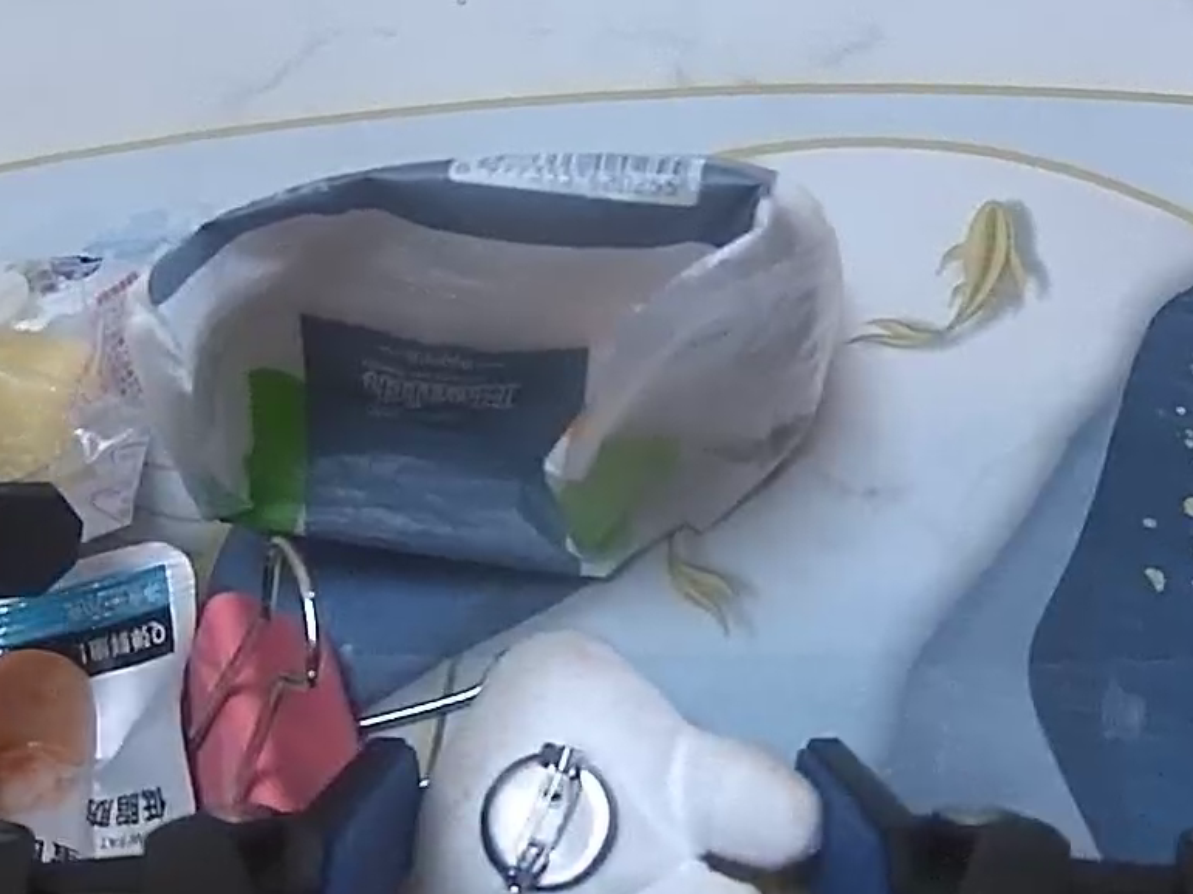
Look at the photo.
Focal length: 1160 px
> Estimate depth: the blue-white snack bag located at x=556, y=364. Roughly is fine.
The blue-white snack bag located at x=556, y=364 sits about 17 centimetres away.
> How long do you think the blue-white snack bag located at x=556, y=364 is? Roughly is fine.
Best guess, 10 centimetres.
